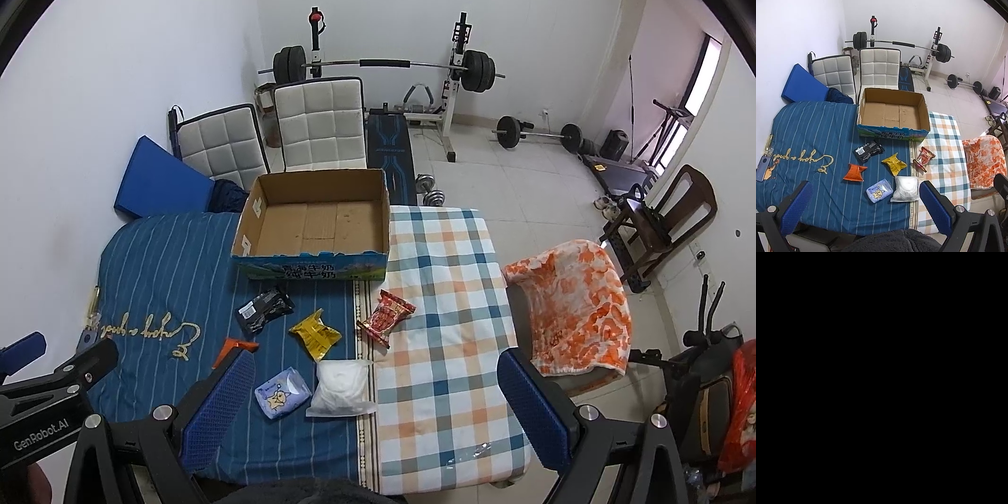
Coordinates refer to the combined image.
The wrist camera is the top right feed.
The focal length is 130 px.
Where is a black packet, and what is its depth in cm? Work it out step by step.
Position in the image: (869, 150)
Edge pixels: (856, 158), (880, 144)
Apparent size = √((880 - 856)² + (158 - 144)²) = 28 px
Actual size ≈ 12.5 cm
Distance from the camera = focal length · actual size / apparent size = 130 · 12.5 / 28 = 58.0 cm
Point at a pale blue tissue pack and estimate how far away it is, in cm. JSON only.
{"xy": [879, 190], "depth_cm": 49.7}
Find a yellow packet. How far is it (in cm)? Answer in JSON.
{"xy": [894, 164], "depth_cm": 53.7}
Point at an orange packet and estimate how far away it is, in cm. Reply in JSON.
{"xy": [855, 172], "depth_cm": 51.6}
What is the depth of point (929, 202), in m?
0.09
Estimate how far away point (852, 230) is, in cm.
43.9
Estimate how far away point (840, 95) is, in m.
1.11
